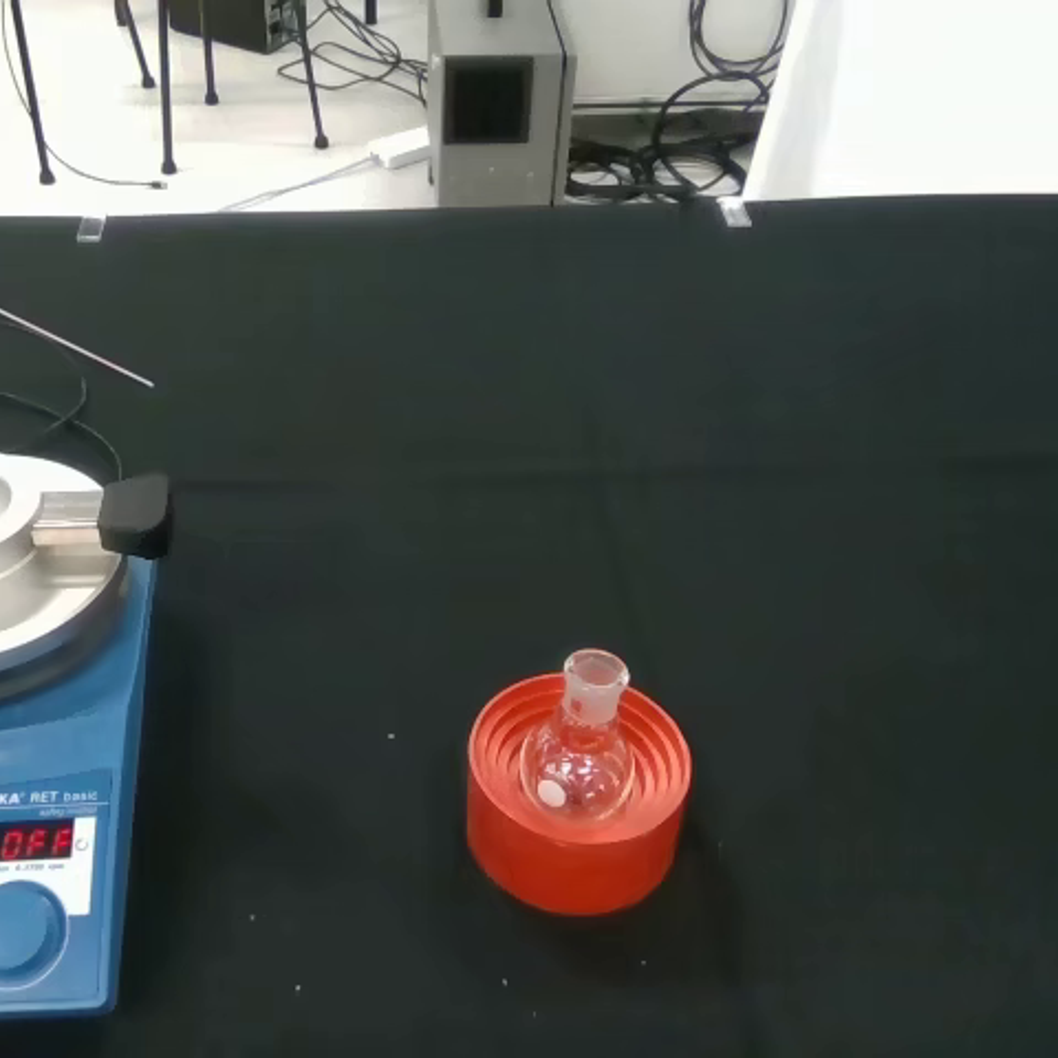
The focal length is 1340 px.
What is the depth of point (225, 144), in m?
2.83
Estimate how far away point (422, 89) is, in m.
3.05
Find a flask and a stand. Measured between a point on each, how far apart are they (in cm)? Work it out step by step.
Flask: pixel (580, 754), depth ~ 56.7 cm
Stand: pixel (574, 867), depth ~ 55.5 cm
Gap in the image plane ~ 4.4 cm
Depth gap = 56.7 - 55.5 = 1.2 cm
Distance = sqrt(gap in the image plane**2 + depth gap**2) = sqrt(4.4**2 + 1.2**2) = 4.6 cm
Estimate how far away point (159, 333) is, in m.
0.93
